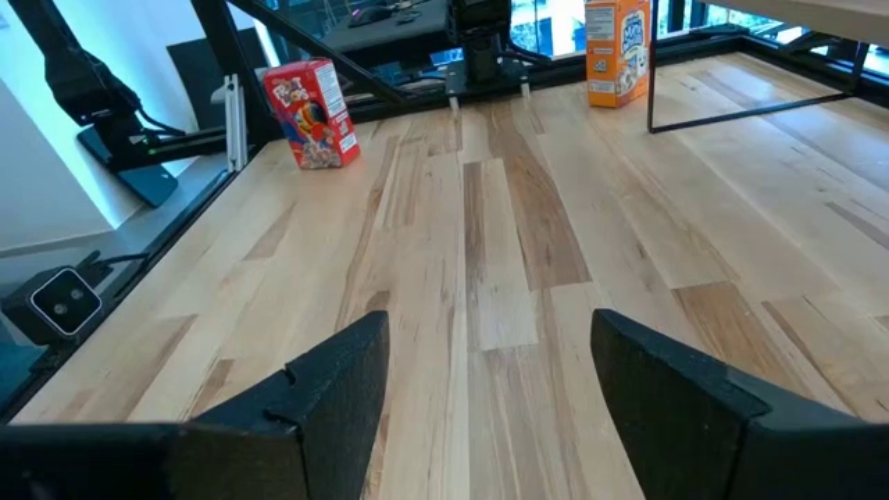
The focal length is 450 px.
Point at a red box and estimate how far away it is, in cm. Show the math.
Pixel: (300, 82)
Edge pixels: (295, 63), (328, 167)
Span in pixels = √((328 - 295)² + (167 - 63)²) = 109 px
Actual span ≈ 12.6 cm
Depth = focal length · actual span / span in pixels = 450 · 12.6 / 109 = 52.0 cm
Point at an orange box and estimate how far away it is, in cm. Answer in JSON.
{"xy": [606, 27], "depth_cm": 51.0}
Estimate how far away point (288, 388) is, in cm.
6.8
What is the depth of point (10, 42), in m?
2.413
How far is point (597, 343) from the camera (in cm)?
10.1
